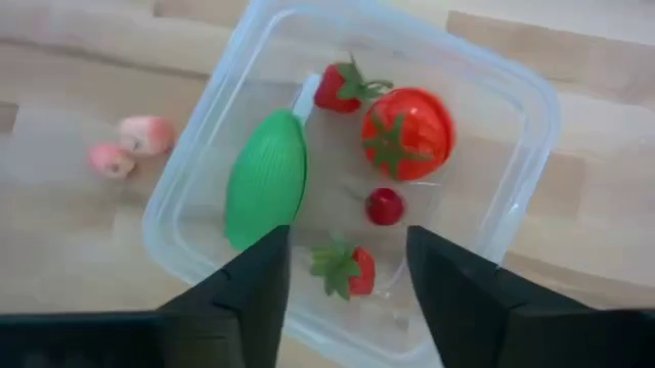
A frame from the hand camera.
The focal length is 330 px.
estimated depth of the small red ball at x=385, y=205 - 22.3 centimeters
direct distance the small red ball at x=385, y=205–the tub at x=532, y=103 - 12.7 centimeters
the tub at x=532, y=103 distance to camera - 23.1 centimeters
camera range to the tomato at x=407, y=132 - 18.8 centimeters
